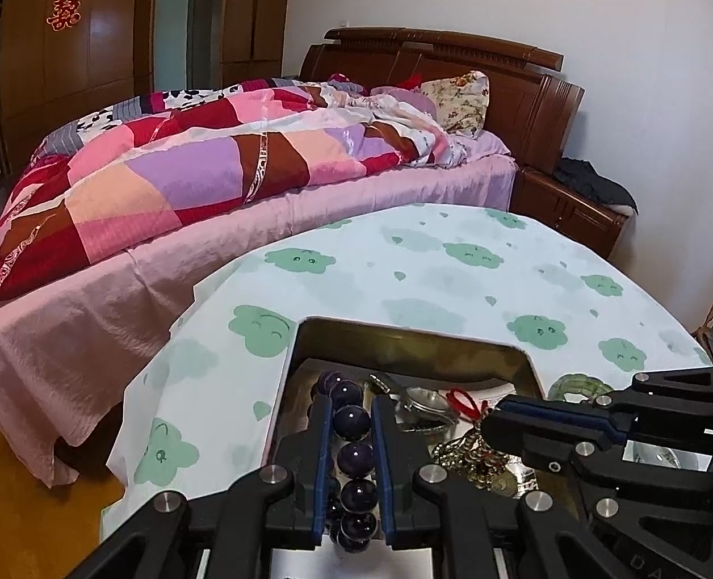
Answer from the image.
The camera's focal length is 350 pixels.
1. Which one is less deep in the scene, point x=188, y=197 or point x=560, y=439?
Point x=560, y=439.
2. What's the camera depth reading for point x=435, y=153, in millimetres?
Approx. 1128mm.
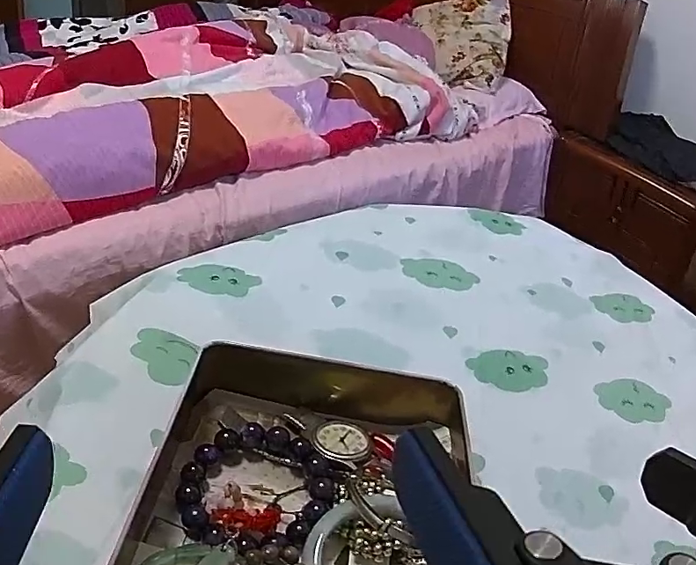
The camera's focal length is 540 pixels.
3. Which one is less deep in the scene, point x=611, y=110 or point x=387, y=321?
Point x=387, y=321.
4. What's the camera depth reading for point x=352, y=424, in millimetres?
Approx. 300mm.
